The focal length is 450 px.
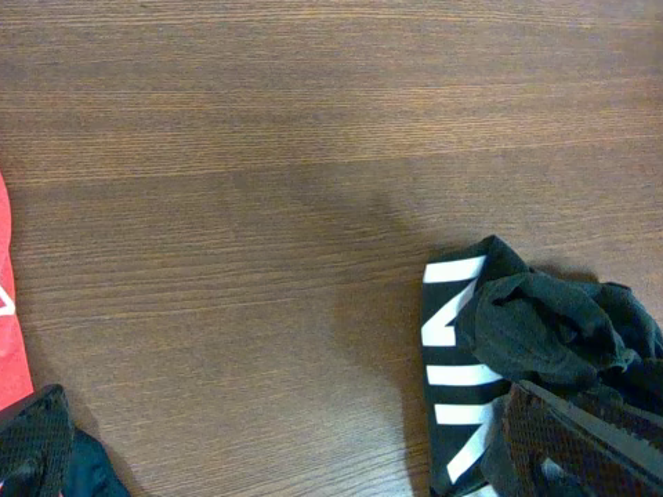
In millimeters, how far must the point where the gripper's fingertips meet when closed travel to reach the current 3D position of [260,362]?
254

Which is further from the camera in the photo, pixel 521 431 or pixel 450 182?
pixel 450 182

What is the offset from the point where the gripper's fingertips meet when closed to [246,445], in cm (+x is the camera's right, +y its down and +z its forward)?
(-5.5, 11.4, 23.7)

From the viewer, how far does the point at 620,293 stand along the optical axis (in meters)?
0.389

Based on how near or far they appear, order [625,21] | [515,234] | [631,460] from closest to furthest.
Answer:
[631,460] → [515,234] → [625,21]

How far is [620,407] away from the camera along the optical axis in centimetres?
24.2

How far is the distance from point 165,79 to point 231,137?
2.60 inches

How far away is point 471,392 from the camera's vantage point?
32.7 cm

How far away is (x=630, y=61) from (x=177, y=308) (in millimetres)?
493

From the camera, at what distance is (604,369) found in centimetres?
30.8

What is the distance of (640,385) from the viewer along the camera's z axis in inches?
11.83

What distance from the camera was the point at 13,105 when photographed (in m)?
0.299

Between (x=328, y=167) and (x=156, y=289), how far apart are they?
0.164 metres

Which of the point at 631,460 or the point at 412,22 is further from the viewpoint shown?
the point at 412,22

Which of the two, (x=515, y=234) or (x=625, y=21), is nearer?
(x=515, y=234)

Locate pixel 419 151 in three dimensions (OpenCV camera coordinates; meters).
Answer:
(0.074, -0.083, 0.392)

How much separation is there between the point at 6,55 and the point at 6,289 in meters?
0.168

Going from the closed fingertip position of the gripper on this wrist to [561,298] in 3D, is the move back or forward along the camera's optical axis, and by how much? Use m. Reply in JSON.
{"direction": "forward", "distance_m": 0.202}

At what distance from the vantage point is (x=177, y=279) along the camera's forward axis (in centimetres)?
32.5

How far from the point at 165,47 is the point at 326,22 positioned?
5.30 inches

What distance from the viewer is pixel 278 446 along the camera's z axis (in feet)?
1.112

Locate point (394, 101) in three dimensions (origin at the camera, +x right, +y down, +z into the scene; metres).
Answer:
(0.053, -0.126, 0.389)

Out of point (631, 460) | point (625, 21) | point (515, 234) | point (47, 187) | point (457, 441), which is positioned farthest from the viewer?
point (625, 21)

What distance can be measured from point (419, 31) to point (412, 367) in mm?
291

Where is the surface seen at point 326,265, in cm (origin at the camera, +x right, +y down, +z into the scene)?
(-0.5, 1.4, 36.0)

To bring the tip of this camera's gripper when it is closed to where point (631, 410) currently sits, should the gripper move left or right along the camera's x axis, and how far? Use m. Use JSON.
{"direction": "right", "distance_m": 0.160}

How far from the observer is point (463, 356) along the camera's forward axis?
0.322 meters
